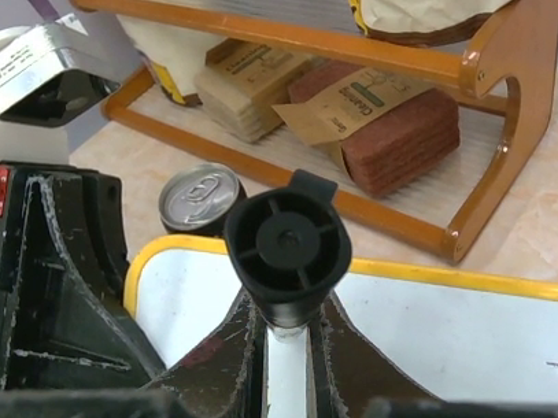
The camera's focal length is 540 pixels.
Measured from the camera, the closer of the spot at pixel (214,91) and the spot at pixel (507,204) is the spot at pixel (507,204).
Measured from the camera, the closer of the spot at pixel (222,47) and the spot at pixel (366,166) is the spot at pixel (366,166).
Measured from the camera, the closer of the spot at pixel (276,81) and the spot at pixel (465,266) is the spot at pixel (465,266).
The picture puts the spot at pixel (202,133) at a depth of 0.625 metres.
